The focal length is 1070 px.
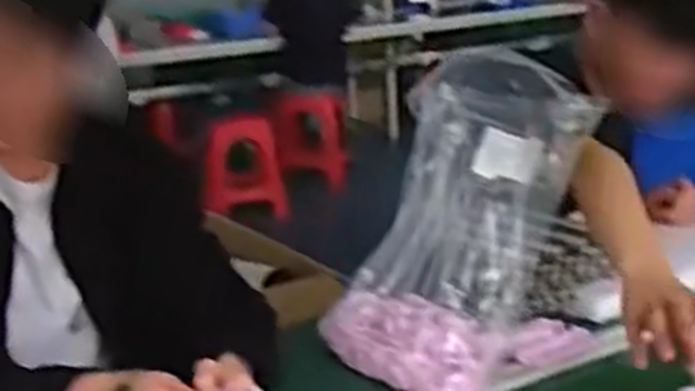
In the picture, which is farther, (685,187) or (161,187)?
(685,187)

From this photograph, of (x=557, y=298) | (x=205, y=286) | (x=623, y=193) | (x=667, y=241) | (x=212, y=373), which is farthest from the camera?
(x=667, y=241)

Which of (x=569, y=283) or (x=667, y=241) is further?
(x=667, y=241)

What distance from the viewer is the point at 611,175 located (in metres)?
1.177

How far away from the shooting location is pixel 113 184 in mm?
1321

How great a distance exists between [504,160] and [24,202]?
0.556 meters

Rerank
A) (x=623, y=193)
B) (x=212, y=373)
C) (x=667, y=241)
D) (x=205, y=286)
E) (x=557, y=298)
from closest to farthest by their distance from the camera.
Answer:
(x=212, y=373), (x=623, y=193), (x=557, y=298), (x=205, y=286), (x=667, y=241)

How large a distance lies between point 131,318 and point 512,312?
496 mm

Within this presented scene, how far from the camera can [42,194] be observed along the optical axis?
1.241 m

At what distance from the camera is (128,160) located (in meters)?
1.344

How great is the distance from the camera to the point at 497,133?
127.7 centimetres

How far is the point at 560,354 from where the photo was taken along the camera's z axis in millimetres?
1242

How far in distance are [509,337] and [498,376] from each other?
46 mm

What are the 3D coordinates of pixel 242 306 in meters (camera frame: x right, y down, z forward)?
(-0.147, 0.156, 1.503)

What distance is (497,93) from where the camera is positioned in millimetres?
1254

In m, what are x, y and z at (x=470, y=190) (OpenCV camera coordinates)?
(0.141, -0.006, 1.228)

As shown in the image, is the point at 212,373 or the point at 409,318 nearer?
the point at 212,373

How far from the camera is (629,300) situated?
1075 mm

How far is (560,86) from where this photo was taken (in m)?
1.214

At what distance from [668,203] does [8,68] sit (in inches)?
38.82

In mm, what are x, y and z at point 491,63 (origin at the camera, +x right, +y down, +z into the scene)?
(166, -152, 1239)

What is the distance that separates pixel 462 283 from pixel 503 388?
12.5 centimetres

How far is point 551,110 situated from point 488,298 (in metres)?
0.232
